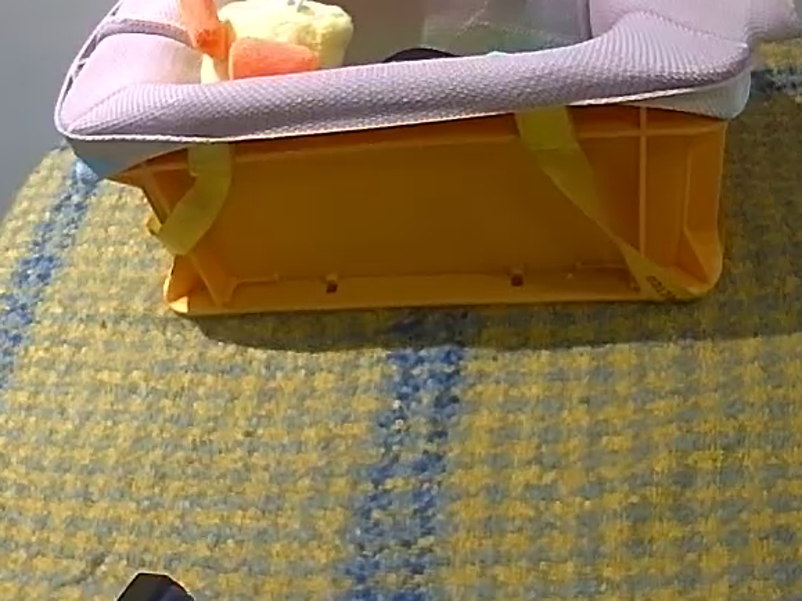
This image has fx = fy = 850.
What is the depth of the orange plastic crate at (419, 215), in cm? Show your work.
Real size ≈ 23.0 cm
Edges: (214, 216), (717, 199)
Size in the image = √((717 - 214)² + (216 - 199)²) = 503 px
Depth = focal length · real size / size in the image = 850 · 23.0 / 503 = 38.9 cm
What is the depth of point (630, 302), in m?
0.398
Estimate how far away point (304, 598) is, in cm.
32.7
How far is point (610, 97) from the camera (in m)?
0.294
